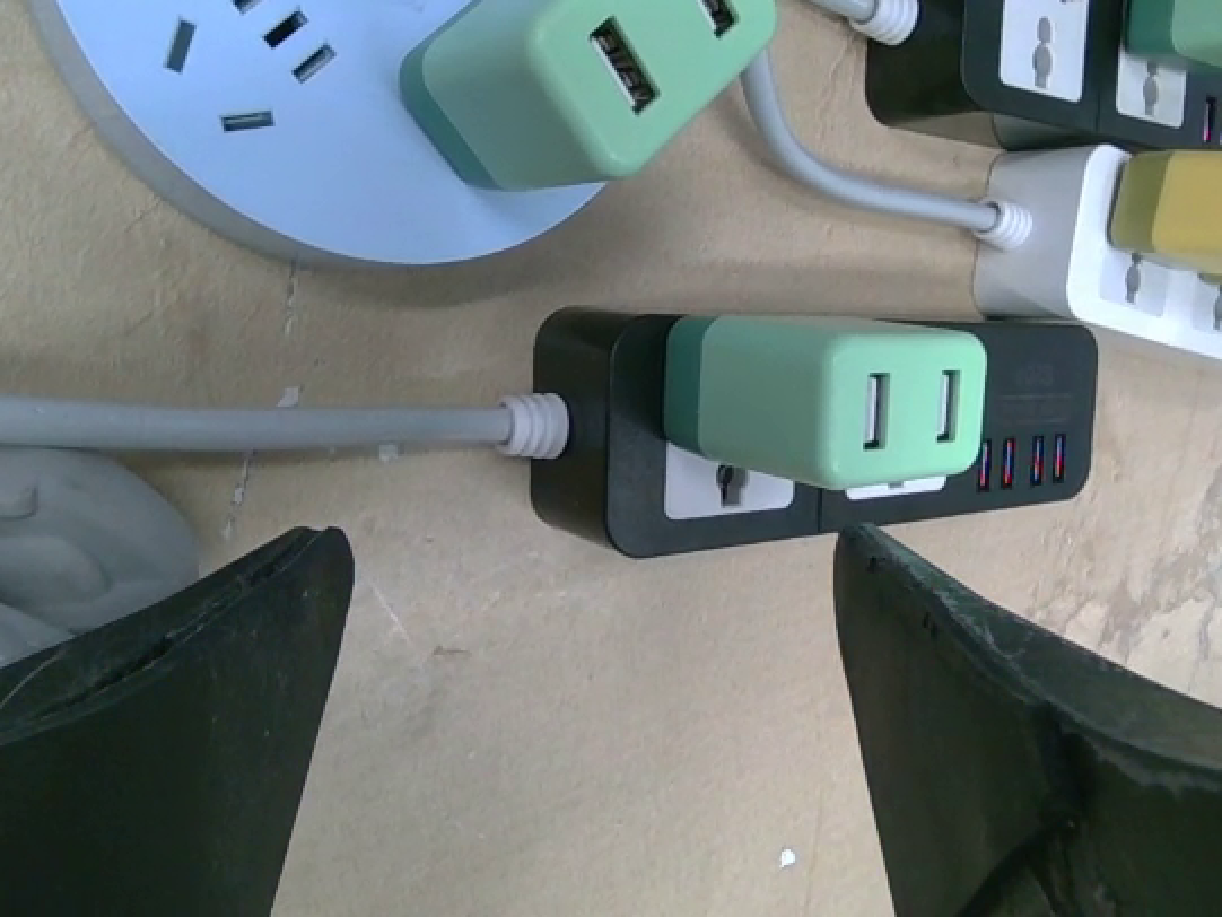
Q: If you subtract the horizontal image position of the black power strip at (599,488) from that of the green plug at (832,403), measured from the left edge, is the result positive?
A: yes
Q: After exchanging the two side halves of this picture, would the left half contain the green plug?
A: yes
